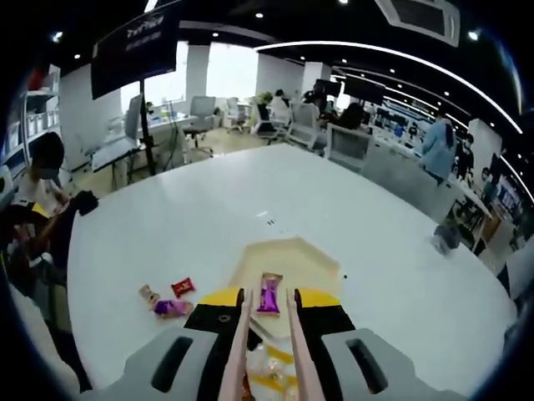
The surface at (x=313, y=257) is 1.8 centimetres above the table.
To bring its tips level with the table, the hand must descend 18.8 centimetres.
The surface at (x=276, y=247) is 1.9 centimetres above the table.
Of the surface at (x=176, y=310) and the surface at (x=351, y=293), the surface at (x=351, y=293) is lower.
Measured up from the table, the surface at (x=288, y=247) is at 1.7 centimetres.
